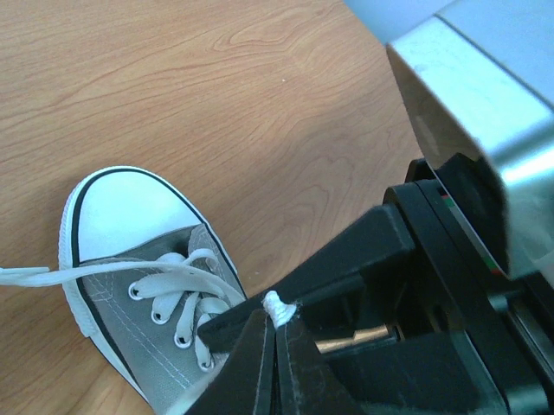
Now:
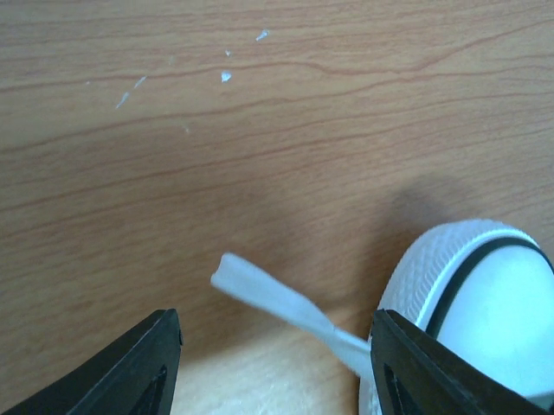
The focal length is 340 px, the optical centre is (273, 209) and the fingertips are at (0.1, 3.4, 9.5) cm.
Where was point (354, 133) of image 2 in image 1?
[13, 155]
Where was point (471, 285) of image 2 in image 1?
[85, 202]
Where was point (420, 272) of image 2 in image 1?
[64, 213]
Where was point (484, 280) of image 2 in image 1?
[92, 196]
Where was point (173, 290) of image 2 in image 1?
out of view
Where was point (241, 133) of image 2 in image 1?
out of view
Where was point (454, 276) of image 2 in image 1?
[76, 203]
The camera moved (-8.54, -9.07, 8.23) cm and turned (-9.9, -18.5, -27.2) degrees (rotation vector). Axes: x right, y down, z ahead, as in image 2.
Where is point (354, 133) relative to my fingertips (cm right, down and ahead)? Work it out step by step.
In image 1: (13, 155)
Lens distortion: small
With the camera's turn undone = (13, 155) rotated by (9.9, 18.5, 27.2) degrees = (201, 27)
Parallax in x = 201 - 354 = -153 px
Pixels from centre = 201 - 273 = -72 px
Depth = (focal length * move right - pixels from centre * move ahead) / parallax = (340 * (-8.54) - (-72) * 8.23) / (-153) = (-2903.6 - (-592.56)) / (-153) = -2311.04 / (-153) = 15.1 cm
Right of the camera = (x - centre x) * depth / focal length = (354 - 273) * 15.1 / 340 = 3.6 cm
Down from the camera = (y - centre y) * depth / focal length = (133 - 209) * 15.1 / 340 = -3.4 cm
From the fingertips = (right, down, depth) - fingertips = (3.6, -3.4, 15.1) - (0.1, 3.4, 9.5) = (3.5, -6.8, 5.6) cm
Between the fingers? no
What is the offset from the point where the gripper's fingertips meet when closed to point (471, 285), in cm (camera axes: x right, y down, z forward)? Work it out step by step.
In image 1: (85, 202)
Lens distortion: small
With the camera's turn undone = (85, 202) rotated by (9.9, 18.5, 27.2) degrees = (238, 93)
Parallax in x = 238 - 471 = -233 px
Pixels from centre = 238 - 273 = -35 px
Depth = (focal length * move right - pixels from centre * move ahead) / parallax = (340 * (-8.54) - (-35) * 8.23) / (-233) = (-2903.6 - (-288.05)) / (-233) = -2615.55 / (-233) = 11.2 cm
Right of the camera = (x - centre x) * depth / focal length = (471 - 273) * 11.2 / 340 = 6.5 cm
Down from the camera = (y - centre y) * depth / focal length = (285 - 209) * 11.2 / 340 = 2.5 cm
From the fingertips = (right, down, depth) - fingertips = (6.5, 2.5, 11.2) - (0.1, 3.4, 9.5) = (6.4, -0.9, 1.7) cm
Between the fingers? no
